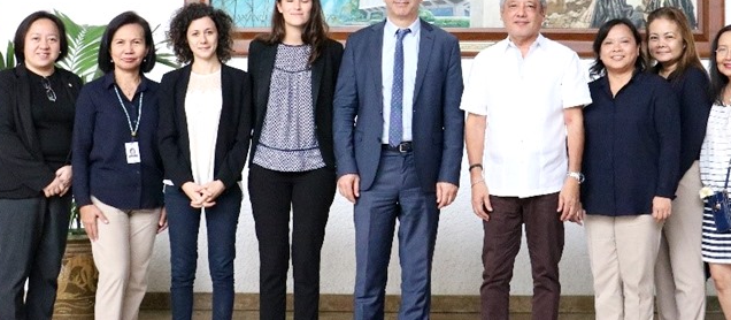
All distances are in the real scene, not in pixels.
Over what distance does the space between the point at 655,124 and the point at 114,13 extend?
347 cm

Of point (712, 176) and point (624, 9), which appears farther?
point (624, 9)

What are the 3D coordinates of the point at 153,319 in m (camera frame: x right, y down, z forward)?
(-1.12, 0.84, 5.63)

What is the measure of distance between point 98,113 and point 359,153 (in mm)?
971

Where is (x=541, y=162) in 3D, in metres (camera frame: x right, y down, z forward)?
(0.63, 0.01, 3.73)

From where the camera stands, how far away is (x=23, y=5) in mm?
6107

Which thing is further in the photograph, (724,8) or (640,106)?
(724,8)

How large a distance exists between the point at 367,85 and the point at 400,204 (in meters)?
0.45

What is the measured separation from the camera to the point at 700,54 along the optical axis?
5.75 metres

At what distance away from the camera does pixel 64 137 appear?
4048 mm

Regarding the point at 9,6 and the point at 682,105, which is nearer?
the point at 682,105

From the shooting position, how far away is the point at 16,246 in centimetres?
396

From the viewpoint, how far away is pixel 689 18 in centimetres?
571

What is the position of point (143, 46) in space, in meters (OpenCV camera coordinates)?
(-0.83, -0.42, 3.98)

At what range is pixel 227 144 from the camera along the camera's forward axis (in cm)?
388

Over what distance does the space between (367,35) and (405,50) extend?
0.15 metres

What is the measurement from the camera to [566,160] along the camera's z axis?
3.79m

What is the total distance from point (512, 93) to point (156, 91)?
1.33 m

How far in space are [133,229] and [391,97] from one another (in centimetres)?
107

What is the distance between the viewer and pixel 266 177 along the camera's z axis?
12.6 ft

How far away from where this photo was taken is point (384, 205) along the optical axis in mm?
3842
